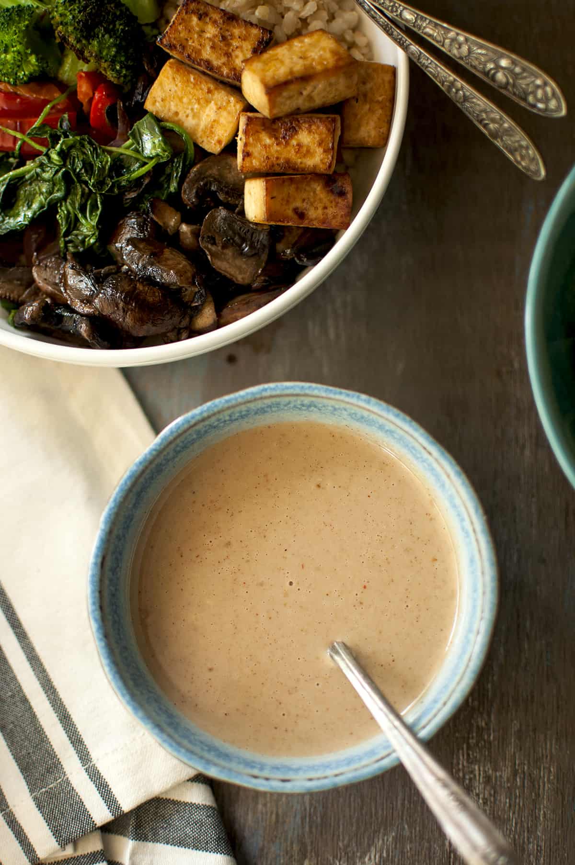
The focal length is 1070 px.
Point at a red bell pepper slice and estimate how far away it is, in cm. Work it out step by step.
Pixel: (100, 106)
Edges: (99, 130), (107, 81)
Size in the image = √((107 - 99)² + (130 - 81)²) = 50 px
True size ≈ 1.5 cm
Distance = focal length · true size / size in the image = 1070 · 1.5 / 50 = 32.1 cm
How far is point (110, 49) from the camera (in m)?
0.320
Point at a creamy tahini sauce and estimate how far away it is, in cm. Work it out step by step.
Pixel: (293, 586)
Edges: (201, 725), (381, 448)
Size in the image = √((381 - 201)² + (725 - 448)²) = 330 px
True size ≈ 10.0 cm
Distance = focal length · true size / size in the image = 1070 · 10.0 / 330 = 32.4 cm
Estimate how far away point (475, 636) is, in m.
0.309
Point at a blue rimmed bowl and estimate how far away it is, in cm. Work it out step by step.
Pixel: (171, 463)
Edges: (106, 663), (476, 497)
Size in the image = √((476 - 106)² + (663 - 497)²) = 406 px
True size ≈ 11.8 cm
Distance = focal length · true size / size in the image = 1070 · 11.8 / 406 = 31.1 cm
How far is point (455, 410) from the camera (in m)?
0.356
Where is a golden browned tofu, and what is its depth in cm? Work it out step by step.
Pixel: (300, 75)
Edges: (242, 89), (357, 61)
Size in the image = √((357 - 242)² + (89 - 61)²) = 118 px
True size ≈ 3.4 cm
Distance = focal length · true size / size in the image = 1070 · 3.4 / 118 = 30.8 cm
